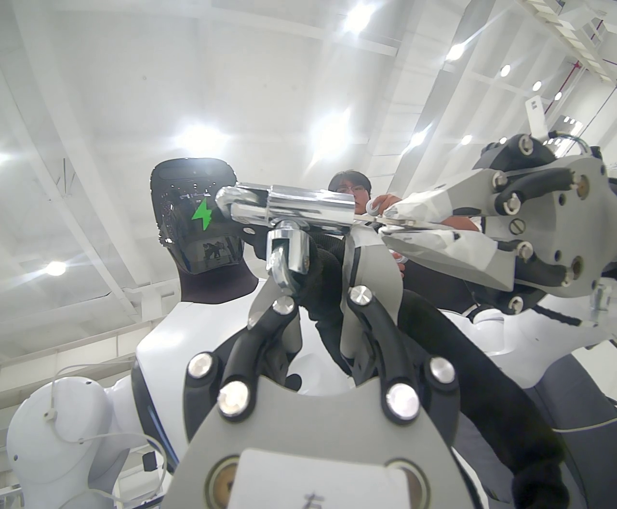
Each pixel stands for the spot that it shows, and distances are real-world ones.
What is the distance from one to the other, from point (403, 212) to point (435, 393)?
0.208ft

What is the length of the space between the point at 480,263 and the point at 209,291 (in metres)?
0.392

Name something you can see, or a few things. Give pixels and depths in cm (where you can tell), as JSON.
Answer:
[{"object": "key", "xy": [386, 221]}, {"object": "shiny silver lock", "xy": [299, 205], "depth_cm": 8.8}]

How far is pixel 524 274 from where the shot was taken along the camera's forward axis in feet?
0.315

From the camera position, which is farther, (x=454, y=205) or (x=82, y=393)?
(x=82, y=393)

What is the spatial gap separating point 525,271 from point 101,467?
0.470 m

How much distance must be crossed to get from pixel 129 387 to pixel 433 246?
392 mm

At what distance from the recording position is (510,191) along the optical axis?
9.4 cm

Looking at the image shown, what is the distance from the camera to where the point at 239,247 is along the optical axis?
0.446 metres

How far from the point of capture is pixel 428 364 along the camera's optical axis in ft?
0.229

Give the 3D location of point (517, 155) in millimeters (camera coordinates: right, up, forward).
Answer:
(93, 41, 104)

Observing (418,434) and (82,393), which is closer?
(418,434)

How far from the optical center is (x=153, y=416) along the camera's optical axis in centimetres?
25.0

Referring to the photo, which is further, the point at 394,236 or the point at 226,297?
the point at 226,297

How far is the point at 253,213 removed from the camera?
3.49 inches

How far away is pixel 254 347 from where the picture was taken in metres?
0.069

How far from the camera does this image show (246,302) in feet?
1.159

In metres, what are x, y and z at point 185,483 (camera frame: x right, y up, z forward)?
(-0.028, -0.051, 0.044)
